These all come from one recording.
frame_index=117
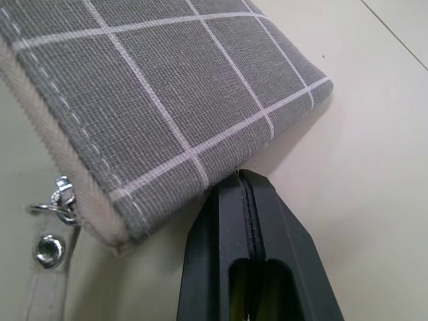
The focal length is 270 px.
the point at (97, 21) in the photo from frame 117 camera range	2.9 inches
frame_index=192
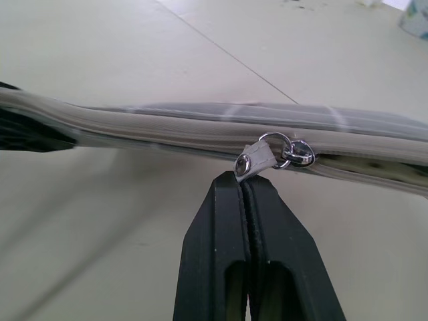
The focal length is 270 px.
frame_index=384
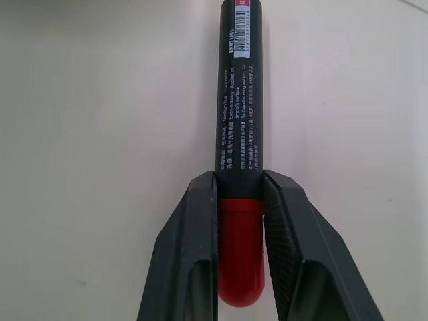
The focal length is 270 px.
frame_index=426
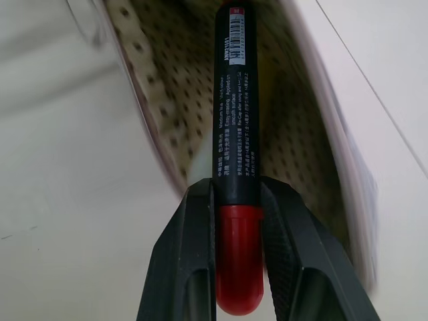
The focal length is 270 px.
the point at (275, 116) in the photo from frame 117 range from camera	3.6 inches
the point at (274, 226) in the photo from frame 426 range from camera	2.9 inches
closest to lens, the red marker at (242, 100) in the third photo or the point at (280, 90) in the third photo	the red marker at (242, 100) in the third photo
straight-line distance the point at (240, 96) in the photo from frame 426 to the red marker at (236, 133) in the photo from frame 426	0.6 inches
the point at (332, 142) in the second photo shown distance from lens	3.4 inches
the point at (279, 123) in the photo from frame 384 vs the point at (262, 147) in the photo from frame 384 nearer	the point at (262, 147) in the photo from frame 384
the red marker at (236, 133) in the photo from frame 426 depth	3.7 inches
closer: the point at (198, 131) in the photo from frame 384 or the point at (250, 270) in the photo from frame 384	the point at (250, 270) in the photo from frame 384
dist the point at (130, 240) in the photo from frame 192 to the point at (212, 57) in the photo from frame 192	9.8 inches
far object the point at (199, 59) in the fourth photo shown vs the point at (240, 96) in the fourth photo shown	the point at (199, 59) in the fourth photo shown
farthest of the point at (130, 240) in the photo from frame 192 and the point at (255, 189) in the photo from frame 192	the point at (130, 240) in the photo from frame 192
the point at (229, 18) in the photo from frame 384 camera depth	4.0 inches
